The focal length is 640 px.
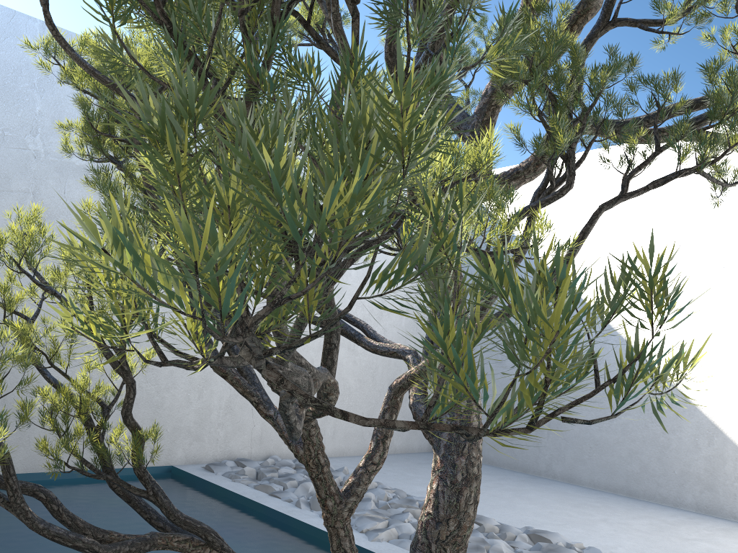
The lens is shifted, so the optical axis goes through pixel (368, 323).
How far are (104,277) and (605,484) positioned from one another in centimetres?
515

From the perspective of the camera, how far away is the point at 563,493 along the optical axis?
4.70 metres

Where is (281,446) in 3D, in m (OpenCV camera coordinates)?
(-0.70, 0.99, 5.10)

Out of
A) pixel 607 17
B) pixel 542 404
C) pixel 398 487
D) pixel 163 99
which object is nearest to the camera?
pixel 163 99

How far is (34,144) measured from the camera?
3872 mm

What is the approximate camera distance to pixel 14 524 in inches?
118

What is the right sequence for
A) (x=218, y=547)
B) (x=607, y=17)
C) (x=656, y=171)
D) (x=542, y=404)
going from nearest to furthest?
(x=542, y=404)
(x=218, y=547)
(x=607, y=17)
(x=656, y=171)

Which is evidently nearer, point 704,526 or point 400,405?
point 400,405

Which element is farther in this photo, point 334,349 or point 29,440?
point 29,440

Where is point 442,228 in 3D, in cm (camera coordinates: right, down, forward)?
(4, -5, 34)

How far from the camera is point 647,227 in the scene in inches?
192

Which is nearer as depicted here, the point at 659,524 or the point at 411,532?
the point at 411,532

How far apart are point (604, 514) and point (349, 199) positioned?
4.35 metres

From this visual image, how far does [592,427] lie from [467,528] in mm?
3472

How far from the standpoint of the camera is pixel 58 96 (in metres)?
3.95

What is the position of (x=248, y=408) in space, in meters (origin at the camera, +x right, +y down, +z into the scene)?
(-0.93, 0.66, 4.89)

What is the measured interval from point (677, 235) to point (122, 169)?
4.18 m

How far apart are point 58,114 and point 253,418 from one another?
248cm

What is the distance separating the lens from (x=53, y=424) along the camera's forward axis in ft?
5.05

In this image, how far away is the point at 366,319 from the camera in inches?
224

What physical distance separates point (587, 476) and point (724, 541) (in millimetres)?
1420

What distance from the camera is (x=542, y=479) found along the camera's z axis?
521 centimetres

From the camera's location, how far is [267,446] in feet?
16.4
